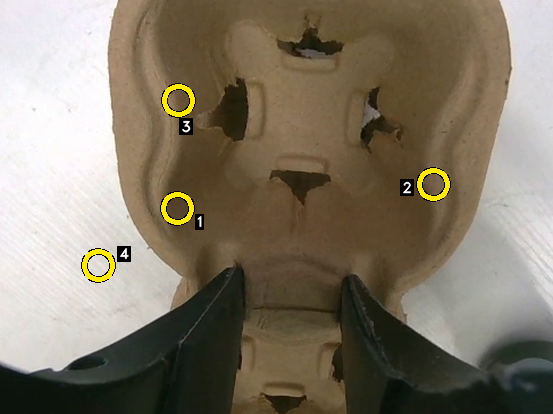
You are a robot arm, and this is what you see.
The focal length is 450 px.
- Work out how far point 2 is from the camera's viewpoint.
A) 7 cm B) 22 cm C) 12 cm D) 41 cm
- C
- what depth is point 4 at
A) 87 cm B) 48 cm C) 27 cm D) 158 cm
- C
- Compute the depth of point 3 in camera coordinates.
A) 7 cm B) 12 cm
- B
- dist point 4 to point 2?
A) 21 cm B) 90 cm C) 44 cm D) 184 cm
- A
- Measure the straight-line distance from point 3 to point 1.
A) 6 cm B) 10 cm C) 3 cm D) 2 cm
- C
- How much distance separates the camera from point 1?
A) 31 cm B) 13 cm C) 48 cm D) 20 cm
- B
